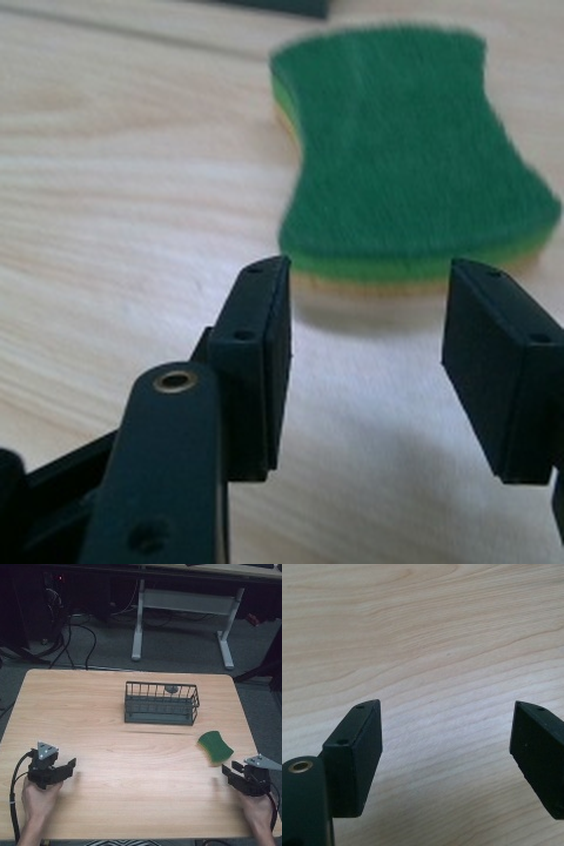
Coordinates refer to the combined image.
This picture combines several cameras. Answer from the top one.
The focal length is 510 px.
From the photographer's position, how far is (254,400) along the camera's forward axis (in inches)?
3.05

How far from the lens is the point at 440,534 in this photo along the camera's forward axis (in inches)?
4.50

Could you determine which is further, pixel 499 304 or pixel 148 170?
pixel 148 170

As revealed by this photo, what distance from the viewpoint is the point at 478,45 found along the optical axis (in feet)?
0.55

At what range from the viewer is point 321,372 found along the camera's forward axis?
140mm

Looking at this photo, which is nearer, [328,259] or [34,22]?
[328,259]

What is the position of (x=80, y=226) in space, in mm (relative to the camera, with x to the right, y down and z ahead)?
(-67, -19, 177)

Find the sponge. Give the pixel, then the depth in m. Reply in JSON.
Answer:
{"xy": [408, 151], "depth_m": 0.143}

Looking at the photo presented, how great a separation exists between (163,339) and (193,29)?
0.522 feet

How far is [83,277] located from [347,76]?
0.347 ft

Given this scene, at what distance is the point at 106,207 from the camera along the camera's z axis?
0.594 ft

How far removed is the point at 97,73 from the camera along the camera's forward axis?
0.23 meters

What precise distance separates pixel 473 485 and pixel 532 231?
6.6 centimetres

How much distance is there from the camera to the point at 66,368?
14.9 cm

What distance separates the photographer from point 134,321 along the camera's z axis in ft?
0.51

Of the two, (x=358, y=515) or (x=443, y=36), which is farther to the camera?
(x=443, y=36)

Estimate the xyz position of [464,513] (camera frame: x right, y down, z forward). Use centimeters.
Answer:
(4.3, 5.5, 11.6)

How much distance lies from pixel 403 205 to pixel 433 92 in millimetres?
48
